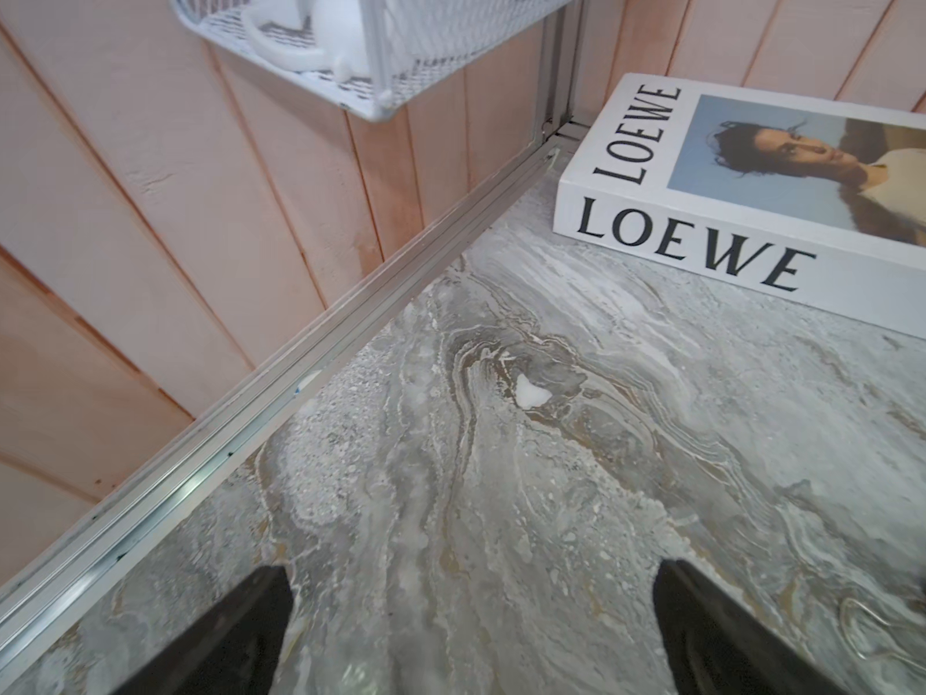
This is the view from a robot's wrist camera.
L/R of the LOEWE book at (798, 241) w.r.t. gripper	Right.
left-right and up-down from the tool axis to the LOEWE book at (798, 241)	Right 18.2 cm / up 4.4 cm.
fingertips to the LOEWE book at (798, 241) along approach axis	15.8 cm.
